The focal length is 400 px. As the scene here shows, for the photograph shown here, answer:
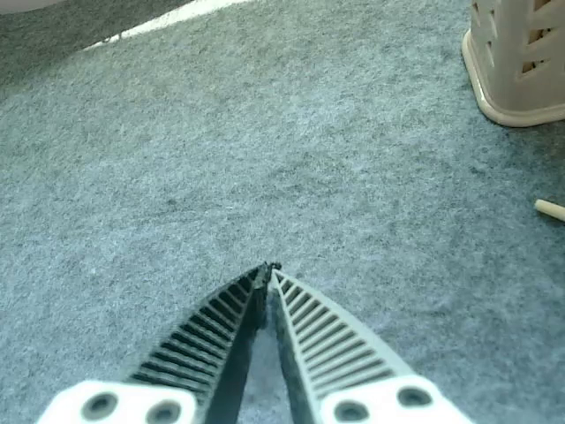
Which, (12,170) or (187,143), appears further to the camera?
(12,170)

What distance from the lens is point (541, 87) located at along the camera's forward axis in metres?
0.165

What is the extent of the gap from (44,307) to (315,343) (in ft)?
0.700

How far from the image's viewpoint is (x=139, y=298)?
0.710 ft

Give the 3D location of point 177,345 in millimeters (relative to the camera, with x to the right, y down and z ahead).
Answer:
(-23, 30, 88)

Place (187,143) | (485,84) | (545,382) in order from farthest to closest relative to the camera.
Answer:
(187,143) → (485,84) → (545,382)

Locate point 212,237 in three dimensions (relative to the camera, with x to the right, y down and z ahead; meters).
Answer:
(-0.038, 0.014, 0.217)

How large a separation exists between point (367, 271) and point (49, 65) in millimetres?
368

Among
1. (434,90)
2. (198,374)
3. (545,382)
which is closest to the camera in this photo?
(198,374)

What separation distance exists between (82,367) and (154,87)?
199 millimetres

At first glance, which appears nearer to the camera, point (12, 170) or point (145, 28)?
point (12, 170)

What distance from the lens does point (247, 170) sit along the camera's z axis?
0.756 feet

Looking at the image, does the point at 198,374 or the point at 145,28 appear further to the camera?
the point at 145,28

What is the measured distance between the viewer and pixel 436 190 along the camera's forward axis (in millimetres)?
184

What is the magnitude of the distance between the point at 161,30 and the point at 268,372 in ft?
0.961

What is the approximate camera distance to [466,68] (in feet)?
0.691

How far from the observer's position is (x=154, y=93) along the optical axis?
300 mm

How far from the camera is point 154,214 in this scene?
241 millimetres

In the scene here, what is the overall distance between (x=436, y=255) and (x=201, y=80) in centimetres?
20.3

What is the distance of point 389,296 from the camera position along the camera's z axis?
170mm

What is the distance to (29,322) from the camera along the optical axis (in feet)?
0.777

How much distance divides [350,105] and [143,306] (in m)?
0.158

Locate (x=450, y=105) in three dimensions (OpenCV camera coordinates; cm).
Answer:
(8.6, -5.4, 20.3)
